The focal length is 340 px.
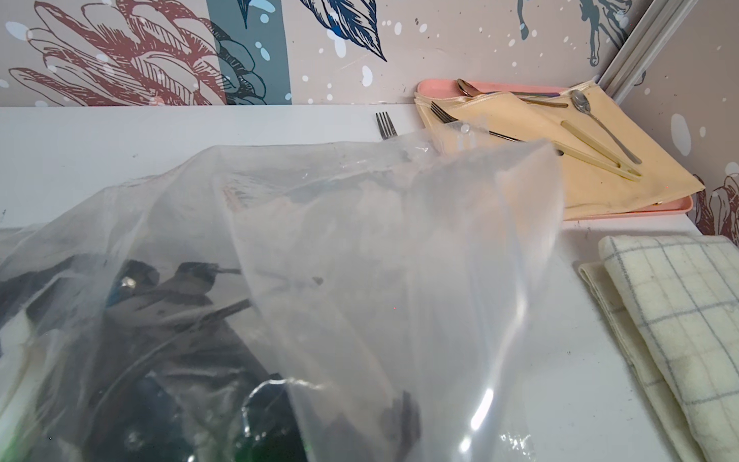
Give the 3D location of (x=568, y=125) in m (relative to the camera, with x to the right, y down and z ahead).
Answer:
(0.325, -0.162, 0.532)

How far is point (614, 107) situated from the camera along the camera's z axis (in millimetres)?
564

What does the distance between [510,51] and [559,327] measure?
0.423m

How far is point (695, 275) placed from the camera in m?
0.336

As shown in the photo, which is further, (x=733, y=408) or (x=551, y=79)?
(x=551, y=79)

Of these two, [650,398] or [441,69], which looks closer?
[650,398]

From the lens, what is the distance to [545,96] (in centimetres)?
57.2

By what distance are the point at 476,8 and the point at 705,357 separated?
0.479m

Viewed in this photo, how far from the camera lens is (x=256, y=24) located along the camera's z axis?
1.448 ft

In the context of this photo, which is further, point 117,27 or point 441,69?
point 441,69

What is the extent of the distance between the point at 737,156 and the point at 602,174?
18.3 centimetres

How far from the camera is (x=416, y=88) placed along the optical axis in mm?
550

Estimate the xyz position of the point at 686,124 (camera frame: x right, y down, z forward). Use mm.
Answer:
(506, -159, 501)

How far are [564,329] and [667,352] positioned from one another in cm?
8.7

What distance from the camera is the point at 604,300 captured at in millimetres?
357

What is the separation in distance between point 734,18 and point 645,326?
451 mm

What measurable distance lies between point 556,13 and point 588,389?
51.4cm

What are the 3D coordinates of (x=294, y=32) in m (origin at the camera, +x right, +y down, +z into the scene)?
(-0.096, -0.244, 0.457)

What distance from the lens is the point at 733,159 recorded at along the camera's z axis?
449 millimetres

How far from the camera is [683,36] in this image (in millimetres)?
491

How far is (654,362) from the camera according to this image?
31.8 centimetres

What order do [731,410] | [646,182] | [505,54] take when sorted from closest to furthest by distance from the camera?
[731,410] → [646,182] → [505,54]

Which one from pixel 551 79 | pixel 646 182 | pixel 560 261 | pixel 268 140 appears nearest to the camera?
pixel 560 261
